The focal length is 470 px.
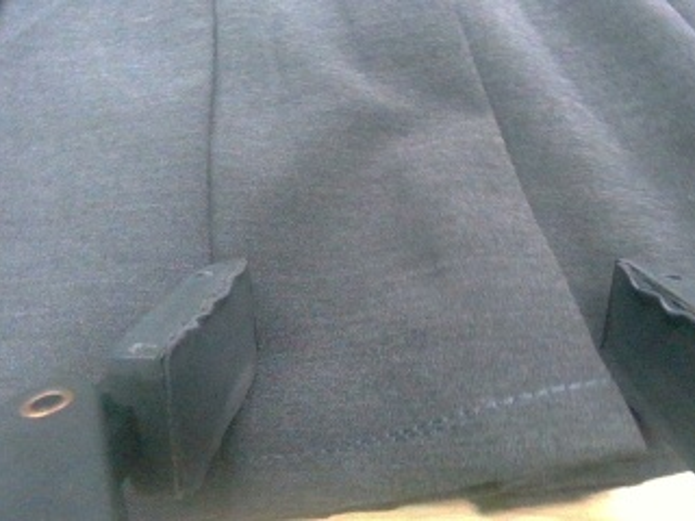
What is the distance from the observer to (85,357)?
0.370ft

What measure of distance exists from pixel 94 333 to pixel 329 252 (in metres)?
0.059

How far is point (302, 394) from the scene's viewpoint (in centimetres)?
9.4

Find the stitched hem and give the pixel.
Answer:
[439, 424]

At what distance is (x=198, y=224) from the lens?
0.133 metres

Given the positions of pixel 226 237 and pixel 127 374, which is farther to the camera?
pixel 226 237

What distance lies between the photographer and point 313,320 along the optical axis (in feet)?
0.335

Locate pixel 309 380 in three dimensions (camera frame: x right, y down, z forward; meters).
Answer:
(-0.007, 0.024, 0.095)

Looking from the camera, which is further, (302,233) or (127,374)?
(302,233)

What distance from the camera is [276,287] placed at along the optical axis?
0.359ft

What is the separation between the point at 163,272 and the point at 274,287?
34 millimetres

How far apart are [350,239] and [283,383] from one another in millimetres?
39

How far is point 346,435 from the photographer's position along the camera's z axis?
0.292 feet

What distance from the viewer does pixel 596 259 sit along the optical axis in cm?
10.6

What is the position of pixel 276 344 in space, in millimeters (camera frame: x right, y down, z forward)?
(-15, 18, 101)

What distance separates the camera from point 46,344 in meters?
0.116
